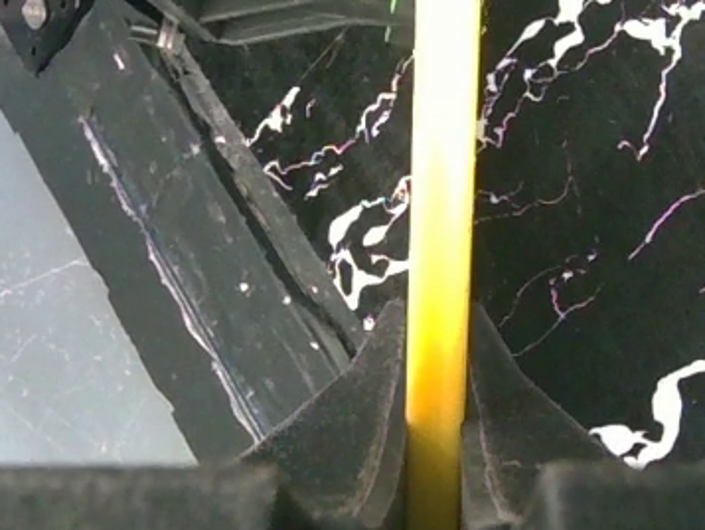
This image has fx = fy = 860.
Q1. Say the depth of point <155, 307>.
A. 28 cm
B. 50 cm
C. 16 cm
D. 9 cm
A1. B

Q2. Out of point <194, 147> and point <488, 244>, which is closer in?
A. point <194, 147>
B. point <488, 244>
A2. B

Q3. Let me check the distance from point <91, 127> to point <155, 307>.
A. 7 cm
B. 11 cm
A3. B

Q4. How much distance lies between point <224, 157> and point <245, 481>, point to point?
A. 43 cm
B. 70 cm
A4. A

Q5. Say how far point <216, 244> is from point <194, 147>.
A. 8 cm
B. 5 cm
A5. B

